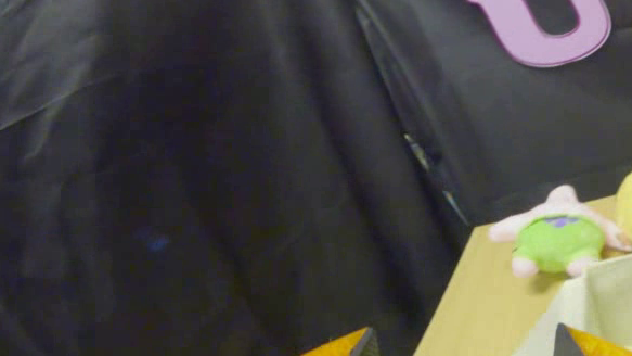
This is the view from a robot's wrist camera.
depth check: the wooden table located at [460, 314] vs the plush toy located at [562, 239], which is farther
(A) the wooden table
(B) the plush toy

(A)

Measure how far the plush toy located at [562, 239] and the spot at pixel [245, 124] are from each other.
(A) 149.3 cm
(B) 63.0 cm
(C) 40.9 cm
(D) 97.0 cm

(B)

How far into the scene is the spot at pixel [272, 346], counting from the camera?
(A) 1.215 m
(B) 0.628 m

(B)

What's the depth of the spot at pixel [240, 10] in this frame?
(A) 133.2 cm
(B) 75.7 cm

(B)

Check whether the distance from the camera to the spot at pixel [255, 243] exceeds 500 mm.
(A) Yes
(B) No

(A)

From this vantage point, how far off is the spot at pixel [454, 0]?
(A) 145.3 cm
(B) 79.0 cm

(B)

